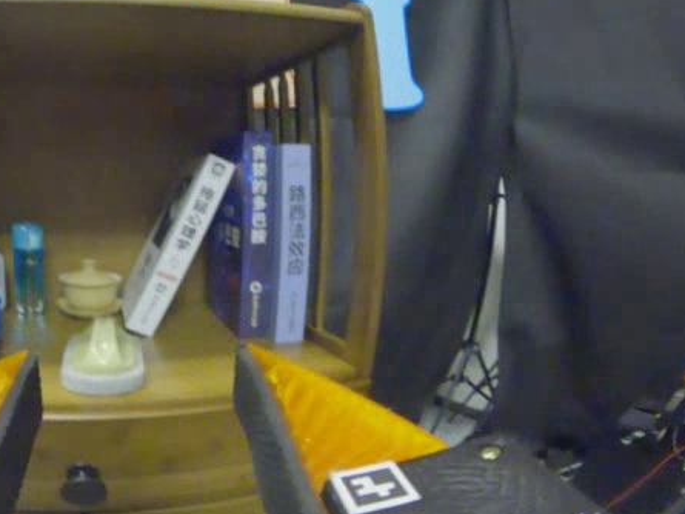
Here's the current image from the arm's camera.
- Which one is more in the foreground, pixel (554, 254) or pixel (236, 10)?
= pixel (236, 10)
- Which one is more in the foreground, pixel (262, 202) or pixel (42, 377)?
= pixel (42, 377)
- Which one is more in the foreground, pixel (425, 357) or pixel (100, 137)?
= pixel (100, 137)
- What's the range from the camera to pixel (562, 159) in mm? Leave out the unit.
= 1077
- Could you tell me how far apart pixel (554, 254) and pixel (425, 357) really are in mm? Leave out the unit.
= 402
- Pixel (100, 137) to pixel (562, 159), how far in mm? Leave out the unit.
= 974
